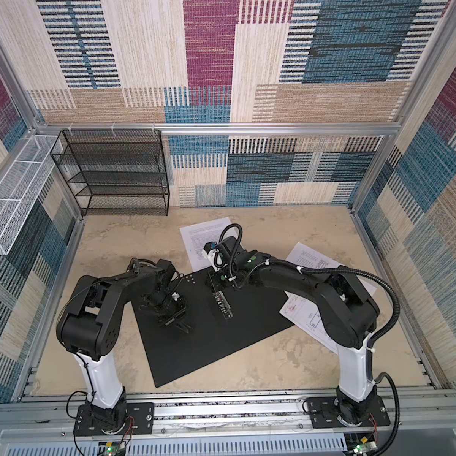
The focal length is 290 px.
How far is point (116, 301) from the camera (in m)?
0.515
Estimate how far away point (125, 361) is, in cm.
84.8
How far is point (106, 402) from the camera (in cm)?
61.6
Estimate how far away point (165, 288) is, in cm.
78.2
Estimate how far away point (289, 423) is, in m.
0.744
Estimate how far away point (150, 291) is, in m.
0.703
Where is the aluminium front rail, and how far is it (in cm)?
(176, 417), 76.1 cm
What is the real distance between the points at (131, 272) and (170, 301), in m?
0.202
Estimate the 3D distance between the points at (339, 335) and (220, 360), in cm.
41.2
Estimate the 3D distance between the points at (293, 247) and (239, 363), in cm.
48.4
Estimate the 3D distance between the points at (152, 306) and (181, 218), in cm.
49.0
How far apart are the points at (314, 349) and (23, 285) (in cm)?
90.9
